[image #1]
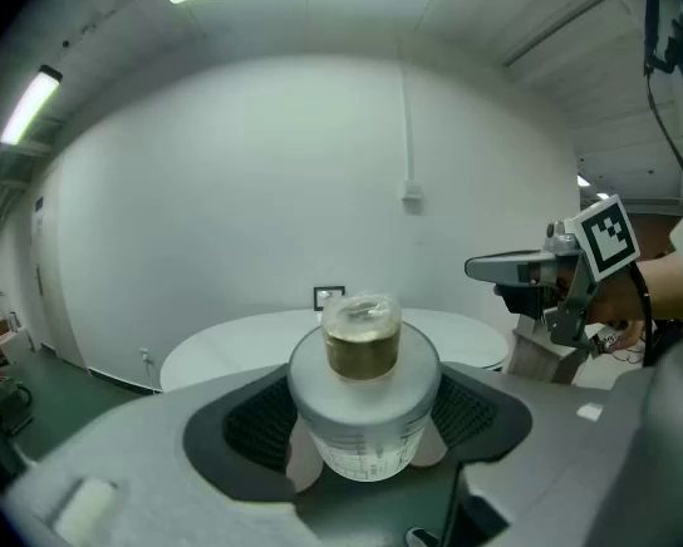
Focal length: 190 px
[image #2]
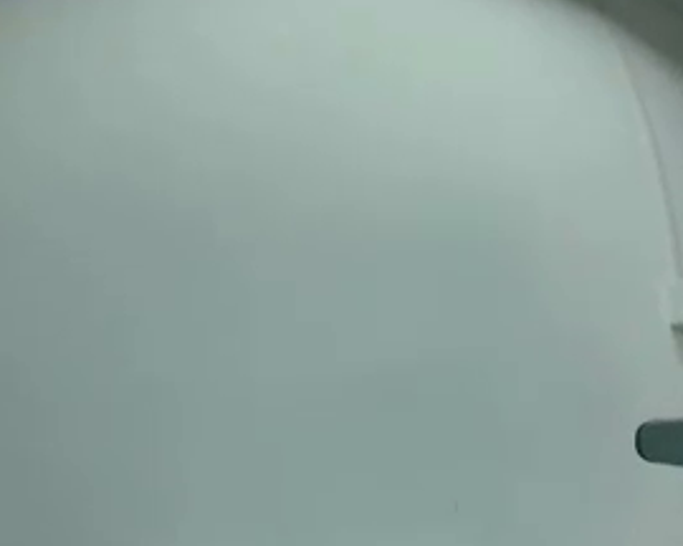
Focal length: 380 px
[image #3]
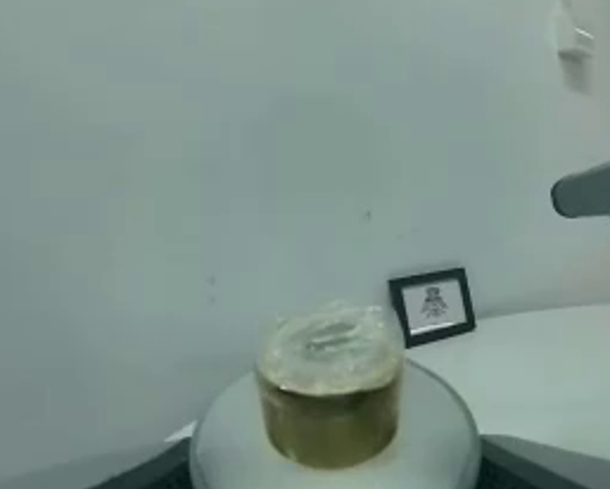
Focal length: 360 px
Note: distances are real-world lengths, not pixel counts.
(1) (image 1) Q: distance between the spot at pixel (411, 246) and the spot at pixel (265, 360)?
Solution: 81.7cm
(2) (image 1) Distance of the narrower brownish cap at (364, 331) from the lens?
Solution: 5.9cm
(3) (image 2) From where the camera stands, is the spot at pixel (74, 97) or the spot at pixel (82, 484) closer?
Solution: The spot at pixel (82, 484)
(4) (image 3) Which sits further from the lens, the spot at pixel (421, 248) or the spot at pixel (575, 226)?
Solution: The spot at pixel (575, 226)
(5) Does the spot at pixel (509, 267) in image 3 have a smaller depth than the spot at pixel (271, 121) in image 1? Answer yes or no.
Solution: Yes
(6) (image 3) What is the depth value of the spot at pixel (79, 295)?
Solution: 44.5cm
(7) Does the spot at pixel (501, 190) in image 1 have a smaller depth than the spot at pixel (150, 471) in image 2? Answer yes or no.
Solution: No
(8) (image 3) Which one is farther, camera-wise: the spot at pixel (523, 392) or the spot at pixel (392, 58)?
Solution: The spot at pixel (392, 58)
